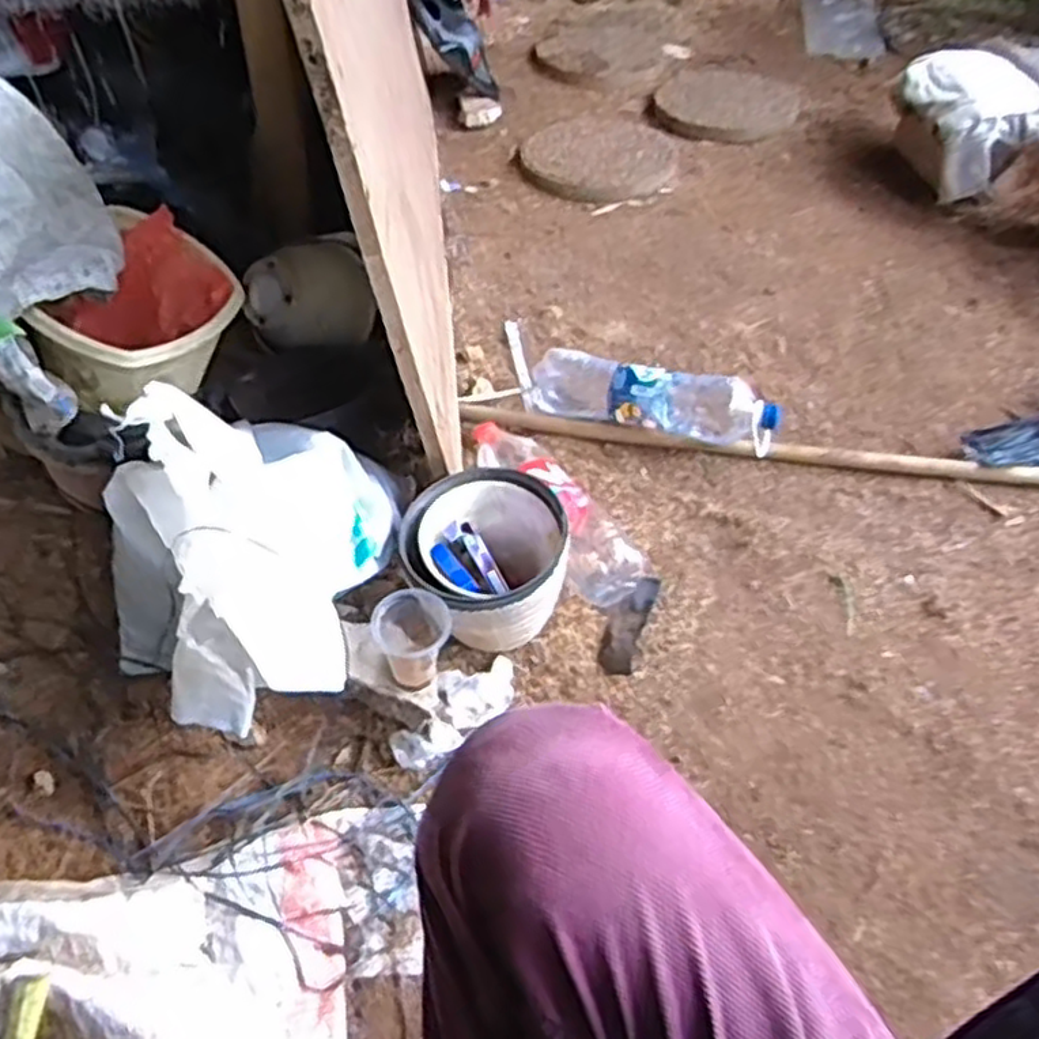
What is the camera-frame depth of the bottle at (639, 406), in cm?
118.1
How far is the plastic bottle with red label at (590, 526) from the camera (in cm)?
107.0
